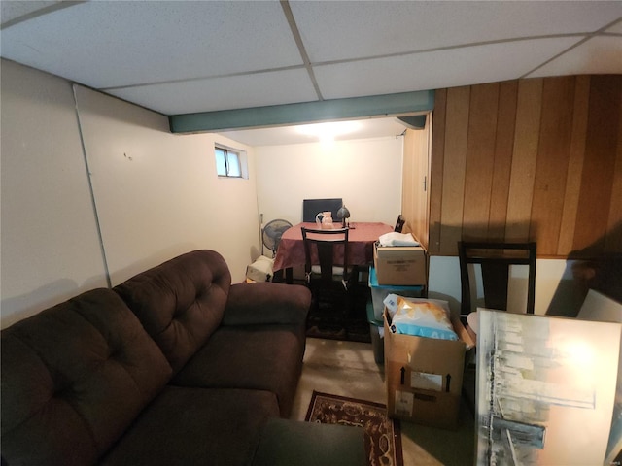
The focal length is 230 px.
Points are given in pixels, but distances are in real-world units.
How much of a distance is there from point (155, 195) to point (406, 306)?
1907 mm

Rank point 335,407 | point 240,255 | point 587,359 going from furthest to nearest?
1. point 240,255
2. point 335,407
3. point 587,359

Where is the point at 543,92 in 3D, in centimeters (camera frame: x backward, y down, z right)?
(-144, -87, 145)

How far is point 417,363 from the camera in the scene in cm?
132

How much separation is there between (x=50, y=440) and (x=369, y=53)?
73.5 inches

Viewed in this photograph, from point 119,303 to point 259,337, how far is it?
2.58 ft

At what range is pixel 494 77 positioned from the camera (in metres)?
1.38

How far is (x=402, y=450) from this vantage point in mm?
1245

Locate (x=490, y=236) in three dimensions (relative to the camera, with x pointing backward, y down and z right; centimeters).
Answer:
(-163, 2, 126)

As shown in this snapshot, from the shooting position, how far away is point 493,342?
1060 millimetres

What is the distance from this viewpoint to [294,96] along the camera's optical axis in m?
1.56

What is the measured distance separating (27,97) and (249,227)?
245 cm

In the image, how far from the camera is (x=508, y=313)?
1.05 m

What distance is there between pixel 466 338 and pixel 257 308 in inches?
53.3

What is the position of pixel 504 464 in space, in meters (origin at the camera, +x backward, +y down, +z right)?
(-1.03, 1.03, 0.86)

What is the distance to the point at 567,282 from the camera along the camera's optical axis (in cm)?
160

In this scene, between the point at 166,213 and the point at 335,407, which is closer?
the point at 335,407

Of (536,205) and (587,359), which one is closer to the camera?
(587,359)

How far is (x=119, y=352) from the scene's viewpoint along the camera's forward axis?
103 centimetres

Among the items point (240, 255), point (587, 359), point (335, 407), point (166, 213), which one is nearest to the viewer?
point (587, 359)

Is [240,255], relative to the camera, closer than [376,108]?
No

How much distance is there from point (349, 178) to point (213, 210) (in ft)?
6.50

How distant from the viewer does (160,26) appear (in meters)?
0.81
